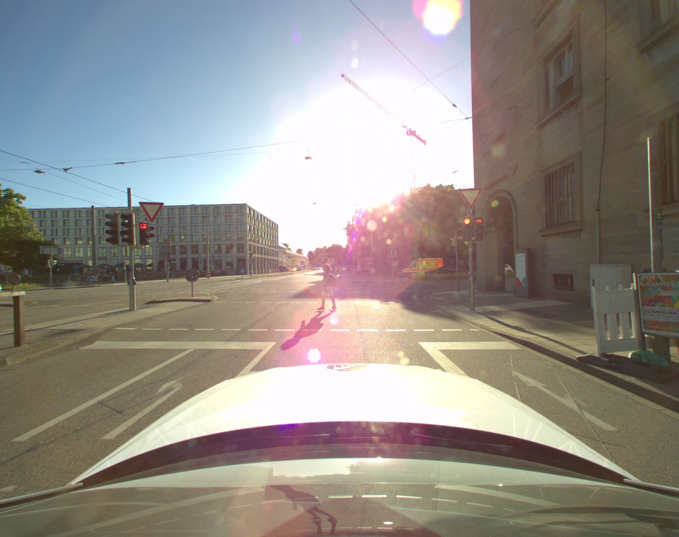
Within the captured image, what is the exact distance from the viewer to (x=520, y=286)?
1038cm

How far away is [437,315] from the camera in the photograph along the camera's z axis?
27.1 feet

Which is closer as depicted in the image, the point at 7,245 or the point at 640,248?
the point at 640,248

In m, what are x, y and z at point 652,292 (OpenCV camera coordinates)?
(4.45, 0.37, 3.67)

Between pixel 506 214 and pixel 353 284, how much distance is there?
12.6m

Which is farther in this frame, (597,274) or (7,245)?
(7,245)

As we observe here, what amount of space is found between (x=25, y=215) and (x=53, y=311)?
148 feet

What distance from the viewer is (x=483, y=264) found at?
45.5 feet

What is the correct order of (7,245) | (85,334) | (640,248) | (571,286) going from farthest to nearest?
(7,245), (571,286), (640,248), (85,334)

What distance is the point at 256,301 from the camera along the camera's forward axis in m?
12.0

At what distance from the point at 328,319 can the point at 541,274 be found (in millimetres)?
8407

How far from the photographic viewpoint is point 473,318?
745 centimetres

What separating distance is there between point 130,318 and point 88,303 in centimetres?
803

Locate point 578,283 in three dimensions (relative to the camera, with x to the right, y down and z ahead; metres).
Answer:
(7.55, 0.51, 8.19)

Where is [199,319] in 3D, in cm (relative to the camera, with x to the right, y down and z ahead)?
(-449, 160, 787)

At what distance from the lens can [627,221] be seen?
6.72 meters

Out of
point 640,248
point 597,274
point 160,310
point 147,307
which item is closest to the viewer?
point 640,248

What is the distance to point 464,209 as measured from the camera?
1661 inches

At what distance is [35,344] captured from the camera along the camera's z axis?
5017 mm

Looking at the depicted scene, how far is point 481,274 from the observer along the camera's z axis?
14.1 m

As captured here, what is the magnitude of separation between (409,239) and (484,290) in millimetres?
28421

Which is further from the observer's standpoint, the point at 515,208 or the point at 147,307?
the point at 515,208

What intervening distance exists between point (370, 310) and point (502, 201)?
9.42 metres
